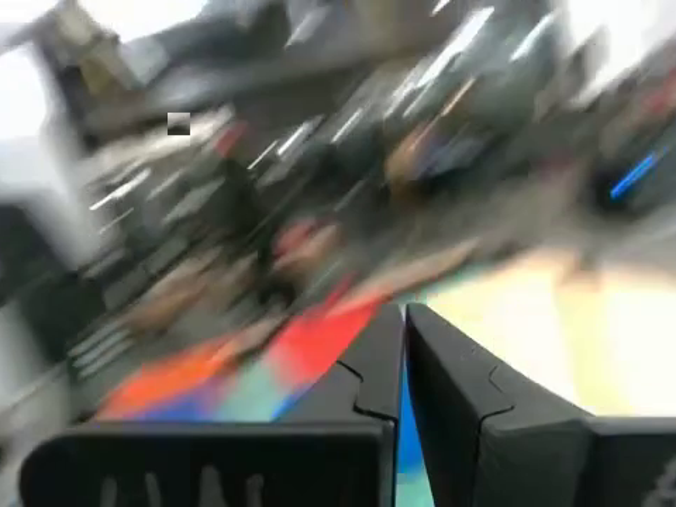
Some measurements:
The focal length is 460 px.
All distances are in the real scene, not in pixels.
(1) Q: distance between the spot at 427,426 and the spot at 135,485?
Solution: 0.06 meters
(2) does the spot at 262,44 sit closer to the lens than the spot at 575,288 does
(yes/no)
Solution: no
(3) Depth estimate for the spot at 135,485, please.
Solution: 0.04 meters
